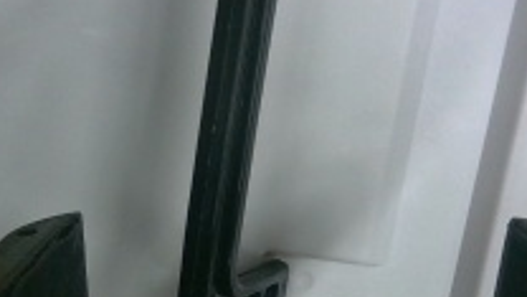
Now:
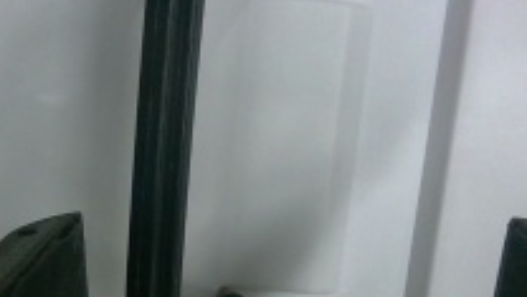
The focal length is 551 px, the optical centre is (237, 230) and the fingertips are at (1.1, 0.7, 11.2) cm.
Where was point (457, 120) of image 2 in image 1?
out of view
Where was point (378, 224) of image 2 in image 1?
[434, 194]
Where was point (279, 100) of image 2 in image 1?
[343, 51]
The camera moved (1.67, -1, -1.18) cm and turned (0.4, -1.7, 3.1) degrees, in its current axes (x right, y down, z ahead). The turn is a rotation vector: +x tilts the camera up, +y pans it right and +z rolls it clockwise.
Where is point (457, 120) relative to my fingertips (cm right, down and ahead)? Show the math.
Match in image 1: out of view, so can't triangulate
Depth ≈ 15.4 cm
Right of the camera = (x − centre x) × depth ÷ focal length = (457 − 237) × 15.4 ÷ 551 = 6.1 cm
Down from the camera = (y − centre y) × depth ÷ focal length = (120 − 230) × 15.4 ÷ 551 = -3.1 cm
From the fingertips = (right, down, depth) − fingertips = (6.1, -3.1, 15.4) − (1.1, 0.7, 11.2) = (5.0, -3.8, 4.2) cm
Would closing now pinch that exact spot? no
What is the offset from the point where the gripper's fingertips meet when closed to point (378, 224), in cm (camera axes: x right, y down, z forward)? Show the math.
Match in image 1: (434, 194)
Lens distortion: small
Corrected for the turn = (434, 194) rotated by (-0.4, 1.7, -3.1) degrees = (450, 186)
Shift in x = 450 − 378 = 72 px
Pixels from centre = 450 − 237 = 213 px
Depth = (focal length × move right − pixels from centre × move ahead) ÷ shift = (551 × 1.67 − 213 × (-1.18)) ÷ 72 = (920.17 − (-251.34)) ÷ 72 = 1171.51 ÷ 72 = 16.3 cm
Right of the camera = (x − centre x) × depth ÷ focal length = (378 − 237) × 16.3 ÷ 551 = 4.2 cm
Down from the camera = (y − centre y) × depth ÷ focal length = (224 − 230) × 16.3 ÷ 551 = -0.2 cm
From the fingertips = (right, down, depth) − fingertips = (4.2, -0.2, 16.3) − (1.1, 0.7, 11.2) = (3.1, -0.9, 5.1) cm
Would closing now pinch that exact spot? no
